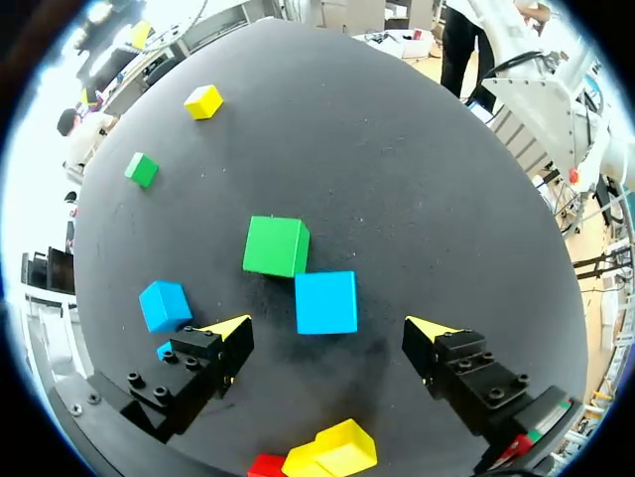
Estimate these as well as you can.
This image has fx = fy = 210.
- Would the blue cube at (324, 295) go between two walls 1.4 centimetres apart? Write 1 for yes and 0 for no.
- 0
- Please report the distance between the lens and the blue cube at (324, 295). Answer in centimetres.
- About 10 centimetres from the camera.
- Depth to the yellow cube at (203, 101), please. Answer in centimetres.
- It's roughly 16 centimetres from the lens.
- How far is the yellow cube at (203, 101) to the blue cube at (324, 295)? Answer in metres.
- It's about 0.23 metres.
